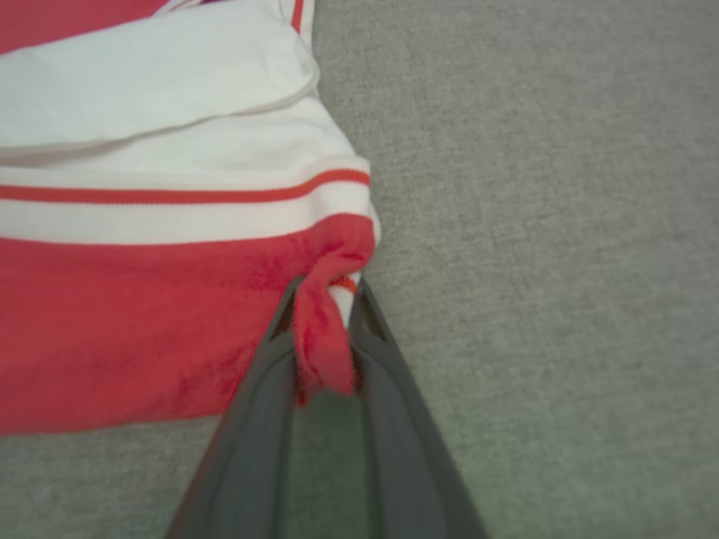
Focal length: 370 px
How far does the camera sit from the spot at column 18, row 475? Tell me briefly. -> Looking through the camera, the spot at column 18, row 475 is about 7.7 centimeters away.
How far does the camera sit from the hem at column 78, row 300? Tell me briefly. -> Looking through the camera, the hem at column 78, row 300 is about 8.7 centimeters away.
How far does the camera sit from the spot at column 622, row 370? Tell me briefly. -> Looking through the camera, the spot at column 622, row 370 is about 9.3 centimeters away.
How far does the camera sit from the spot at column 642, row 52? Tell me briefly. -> Looking through the camera, the spot at column 642, row 52 is about 12.9 centimeters away.
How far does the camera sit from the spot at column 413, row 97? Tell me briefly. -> Looking through the camera, the spot at column 413, row 97 is about 11.8 centimeters away.
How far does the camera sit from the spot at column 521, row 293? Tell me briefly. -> Looking through the camera, the spot at column 521, row 293 is about 9.8 centimeters away.
